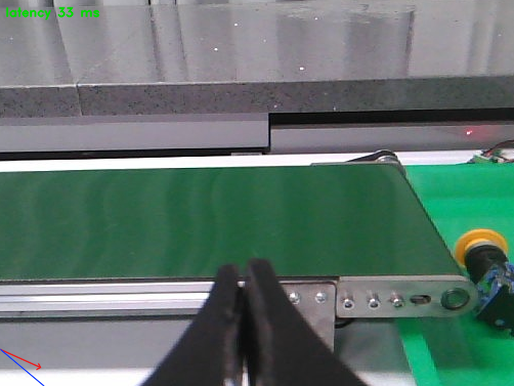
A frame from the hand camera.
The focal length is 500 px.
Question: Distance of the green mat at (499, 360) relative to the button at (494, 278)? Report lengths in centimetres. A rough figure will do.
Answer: 5 centimeters.

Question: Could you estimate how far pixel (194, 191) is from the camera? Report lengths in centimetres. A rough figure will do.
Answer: 41 centimeters.

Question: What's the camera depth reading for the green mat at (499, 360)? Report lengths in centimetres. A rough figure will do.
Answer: 33 centimeters.

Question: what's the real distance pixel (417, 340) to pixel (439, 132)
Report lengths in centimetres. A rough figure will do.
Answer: 36 centimeters.

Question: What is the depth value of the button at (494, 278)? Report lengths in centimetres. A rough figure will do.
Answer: 35 centimeters.

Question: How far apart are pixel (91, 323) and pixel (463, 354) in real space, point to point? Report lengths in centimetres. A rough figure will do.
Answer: 27 centimeters.

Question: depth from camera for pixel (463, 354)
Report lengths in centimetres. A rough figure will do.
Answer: 34 centimeters.

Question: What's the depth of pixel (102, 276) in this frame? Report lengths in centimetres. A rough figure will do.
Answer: 32 centimeters.

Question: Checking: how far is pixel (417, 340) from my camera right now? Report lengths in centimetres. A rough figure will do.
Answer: 31 centimeters.

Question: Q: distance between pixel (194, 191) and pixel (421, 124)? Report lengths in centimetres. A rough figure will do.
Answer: 33 centimeters.

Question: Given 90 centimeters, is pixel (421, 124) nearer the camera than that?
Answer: Yes.

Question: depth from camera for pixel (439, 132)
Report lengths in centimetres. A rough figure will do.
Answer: 61 centimeters.

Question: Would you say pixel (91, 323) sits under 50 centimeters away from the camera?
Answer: Yes.

